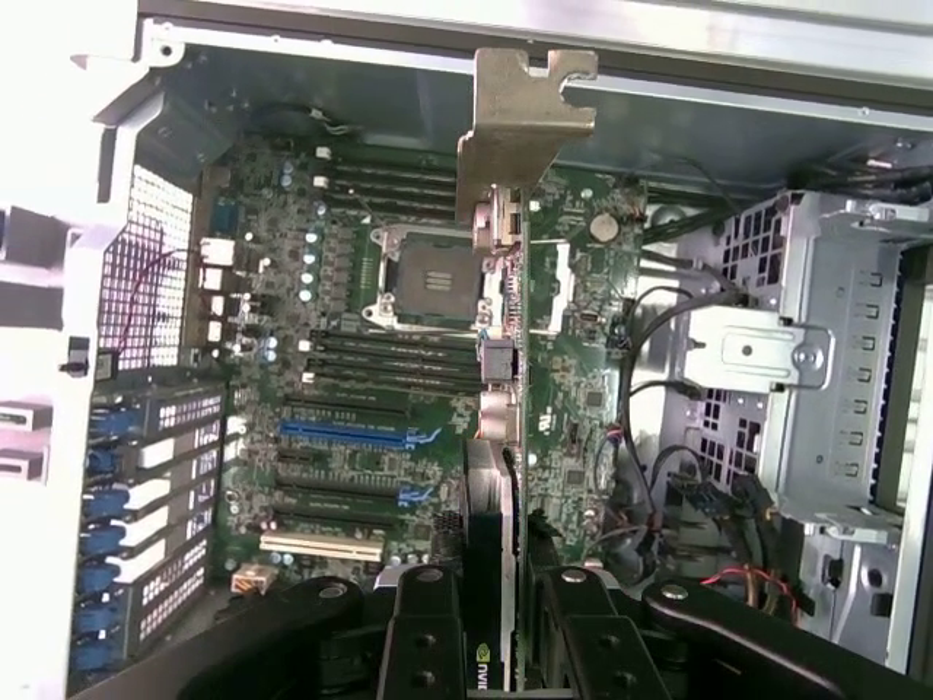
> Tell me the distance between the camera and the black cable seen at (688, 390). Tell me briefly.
Roughly 427 mm.
